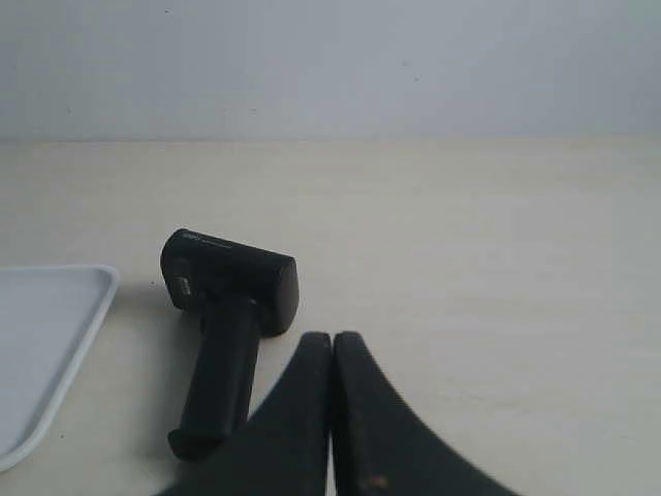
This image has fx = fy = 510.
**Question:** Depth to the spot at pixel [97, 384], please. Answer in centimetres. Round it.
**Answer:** 34 cm

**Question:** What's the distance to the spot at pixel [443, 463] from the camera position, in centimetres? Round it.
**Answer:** 7 cm

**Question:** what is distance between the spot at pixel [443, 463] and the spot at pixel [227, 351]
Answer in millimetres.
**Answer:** 263 mm

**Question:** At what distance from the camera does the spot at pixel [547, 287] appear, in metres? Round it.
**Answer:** 0.43 m

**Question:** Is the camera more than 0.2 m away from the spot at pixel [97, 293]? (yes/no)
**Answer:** yes

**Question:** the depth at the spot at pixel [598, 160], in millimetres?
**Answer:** 620 mm

